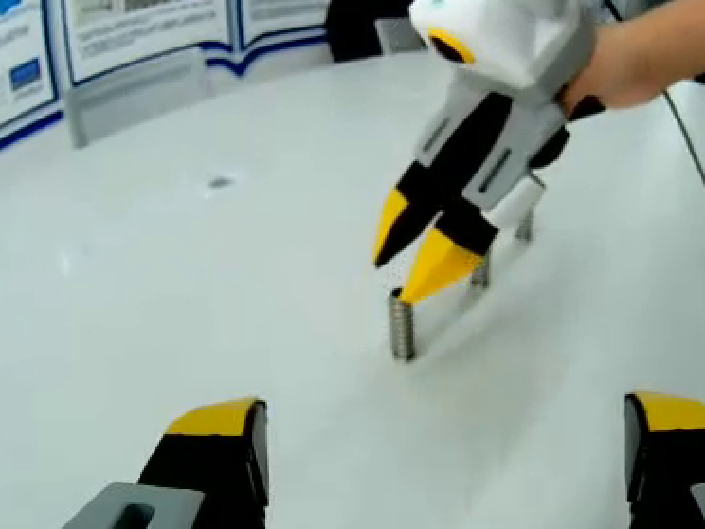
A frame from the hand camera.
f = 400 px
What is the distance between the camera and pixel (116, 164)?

It's roughly 67.6 cm from the lens.

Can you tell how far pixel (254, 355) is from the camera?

I'd say 28.9 cm.

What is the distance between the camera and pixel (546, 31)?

It's 13.8 cm away.

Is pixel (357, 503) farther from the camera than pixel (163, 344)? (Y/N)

N.

